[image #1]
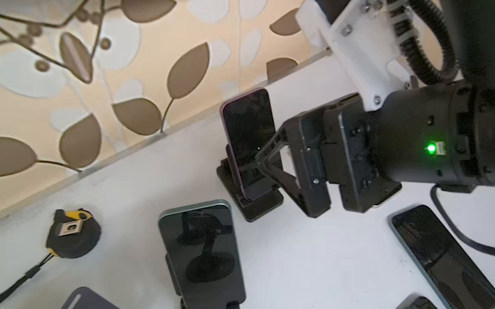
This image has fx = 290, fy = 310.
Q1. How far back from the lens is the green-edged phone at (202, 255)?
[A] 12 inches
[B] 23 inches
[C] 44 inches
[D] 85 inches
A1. [A] 12 inches

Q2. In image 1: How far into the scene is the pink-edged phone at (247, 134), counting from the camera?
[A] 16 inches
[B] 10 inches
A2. [A] 16 inches

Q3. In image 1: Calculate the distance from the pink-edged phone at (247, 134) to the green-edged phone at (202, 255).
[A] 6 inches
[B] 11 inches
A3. [A] 6 inches

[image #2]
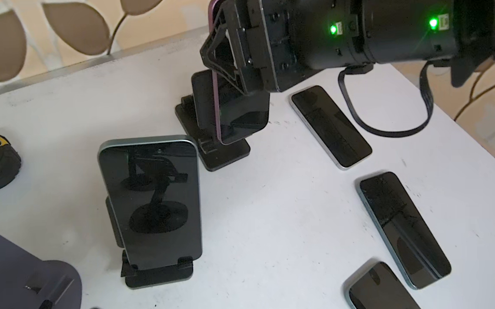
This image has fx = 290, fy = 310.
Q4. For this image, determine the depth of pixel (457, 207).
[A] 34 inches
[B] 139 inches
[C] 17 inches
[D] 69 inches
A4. [C] 17 inches

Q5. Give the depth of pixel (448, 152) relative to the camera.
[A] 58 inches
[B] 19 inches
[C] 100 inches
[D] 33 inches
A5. [B] 19 inches

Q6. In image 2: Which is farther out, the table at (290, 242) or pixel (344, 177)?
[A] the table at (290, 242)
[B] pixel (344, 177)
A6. [B] pixel (344, 177)

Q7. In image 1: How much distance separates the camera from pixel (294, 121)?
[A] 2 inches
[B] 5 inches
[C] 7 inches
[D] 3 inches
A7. [C] 7 inches

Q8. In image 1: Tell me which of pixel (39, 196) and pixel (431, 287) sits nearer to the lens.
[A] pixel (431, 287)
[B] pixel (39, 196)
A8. [A] pixel (431, 287)

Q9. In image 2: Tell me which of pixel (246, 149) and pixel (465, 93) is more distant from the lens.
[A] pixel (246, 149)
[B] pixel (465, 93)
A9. [B] pixel (465, 93)

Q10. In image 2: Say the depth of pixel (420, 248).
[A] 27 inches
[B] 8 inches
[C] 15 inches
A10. [C] 15 inches

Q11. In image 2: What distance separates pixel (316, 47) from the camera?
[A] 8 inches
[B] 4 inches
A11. [A] 8 inches

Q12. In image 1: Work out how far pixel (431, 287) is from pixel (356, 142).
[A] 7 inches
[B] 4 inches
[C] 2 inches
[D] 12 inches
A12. [D] 12 inches

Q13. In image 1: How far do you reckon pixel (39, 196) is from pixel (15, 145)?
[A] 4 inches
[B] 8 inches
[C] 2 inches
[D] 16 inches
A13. [A] 4 inches

